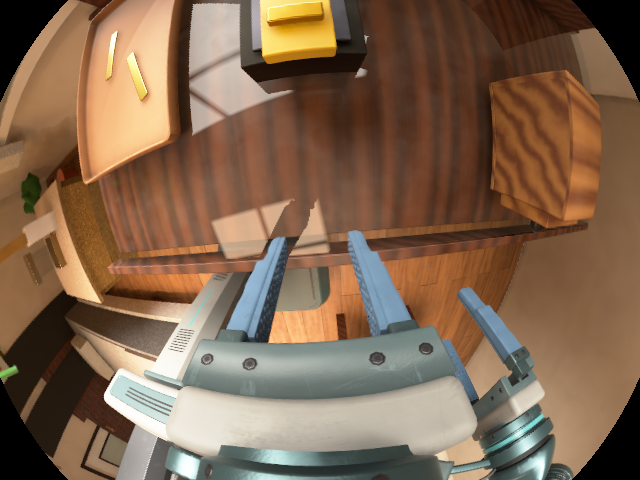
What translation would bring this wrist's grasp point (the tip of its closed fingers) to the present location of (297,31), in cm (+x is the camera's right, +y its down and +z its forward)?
(-1.3, -14.2, -7.8)

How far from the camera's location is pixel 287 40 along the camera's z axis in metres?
0.093

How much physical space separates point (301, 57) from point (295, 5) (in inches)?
1.68

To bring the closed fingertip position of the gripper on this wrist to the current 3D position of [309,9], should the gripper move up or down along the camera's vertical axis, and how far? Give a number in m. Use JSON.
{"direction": "up", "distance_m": 0.153}

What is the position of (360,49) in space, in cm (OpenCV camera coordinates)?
(4.1, -19.1, 14.6)

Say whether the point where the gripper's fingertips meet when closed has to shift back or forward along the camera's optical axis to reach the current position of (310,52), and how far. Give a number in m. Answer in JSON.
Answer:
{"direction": "back", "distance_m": 0.067}

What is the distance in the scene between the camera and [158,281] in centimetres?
133.4

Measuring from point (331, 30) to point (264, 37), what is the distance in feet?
0.149

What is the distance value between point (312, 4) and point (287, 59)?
47 millimetres

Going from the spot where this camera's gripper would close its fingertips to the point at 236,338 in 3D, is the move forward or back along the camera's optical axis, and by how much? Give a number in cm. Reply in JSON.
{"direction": "back", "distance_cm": 9.8}

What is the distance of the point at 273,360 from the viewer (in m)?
0.053

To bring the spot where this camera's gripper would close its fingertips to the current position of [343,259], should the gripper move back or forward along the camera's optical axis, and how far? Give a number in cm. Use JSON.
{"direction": "forward", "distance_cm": 13.9}

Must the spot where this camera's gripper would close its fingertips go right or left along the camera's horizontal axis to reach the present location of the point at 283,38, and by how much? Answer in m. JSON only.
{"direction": "left", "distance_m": 0.022}

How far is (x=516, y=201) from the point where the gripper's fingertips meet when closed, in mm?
298

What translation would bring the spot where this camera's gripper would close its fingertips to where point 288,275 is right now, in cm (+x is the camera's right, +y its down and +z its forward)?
(-14.7, 16.5, 80.6)

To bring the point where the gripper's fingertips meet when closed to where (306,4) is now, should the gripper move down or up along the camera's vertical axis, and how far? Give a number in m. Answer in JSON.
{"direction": "up", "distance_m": 0.158}

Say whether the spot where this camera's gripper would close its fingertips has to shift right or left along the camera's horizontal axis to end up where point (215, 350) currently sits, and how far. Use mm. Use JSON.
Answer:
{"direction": "left", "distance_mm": 32}

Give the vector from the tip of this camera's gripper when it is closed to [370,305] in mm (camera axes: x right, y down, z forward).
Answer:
(25, 27, -77)

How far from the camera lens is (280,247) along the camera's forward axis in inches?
5.82

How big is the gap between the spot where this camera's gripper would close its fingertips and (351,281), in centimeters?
118.3
